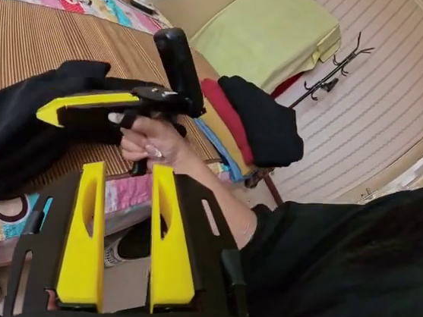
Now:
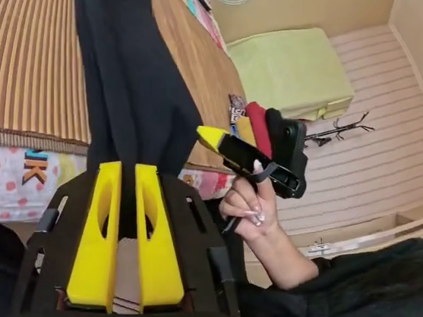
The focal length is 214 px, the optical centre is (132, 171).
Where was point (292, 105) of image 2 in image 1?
[282, 63]
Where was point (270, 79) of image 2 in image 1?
[250, 48]
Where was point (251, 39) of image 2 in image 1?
[214, 19]
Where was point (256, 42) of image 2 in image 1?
[220, 20]
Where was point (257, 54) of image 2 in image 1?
[226, 31]
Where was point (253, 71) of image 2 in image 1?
[230, 49]
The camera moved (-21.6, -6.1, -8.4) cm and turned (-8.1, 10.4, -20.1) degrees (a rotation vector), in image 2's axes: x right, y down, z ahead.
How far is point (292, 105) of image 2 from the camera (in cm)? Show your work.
In image 1: (282, 63)
Lens distortion: too large to triangulate
Depth: about 173.9 cm
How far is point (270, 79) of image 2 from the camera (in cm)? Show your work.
In image 1: (250, 48)
Lens distortion: too large to triangulate
Depth: about 182.8 cm
